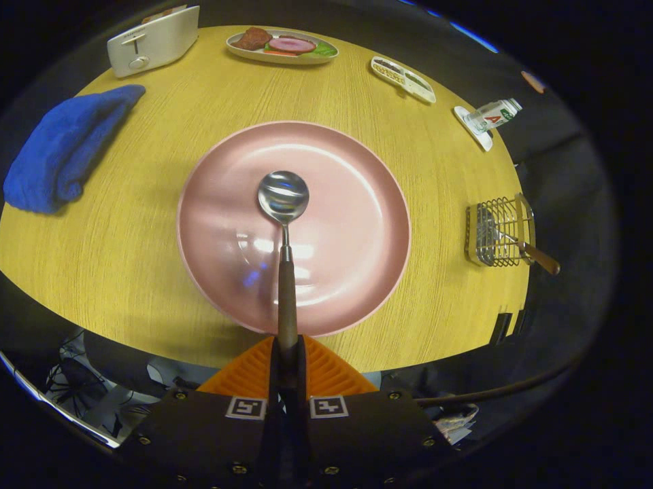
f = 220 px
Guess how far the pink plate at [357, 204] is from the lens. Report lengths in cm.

22 cm

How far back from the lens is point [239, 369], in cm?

9 cm

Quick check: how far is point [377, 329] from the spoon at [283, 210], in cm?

17 cm

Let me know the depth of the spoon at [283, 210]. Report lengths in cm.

18 cm

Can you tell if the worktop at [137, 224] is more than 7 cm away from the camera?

yes

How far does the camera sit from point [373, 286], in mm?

208 mm

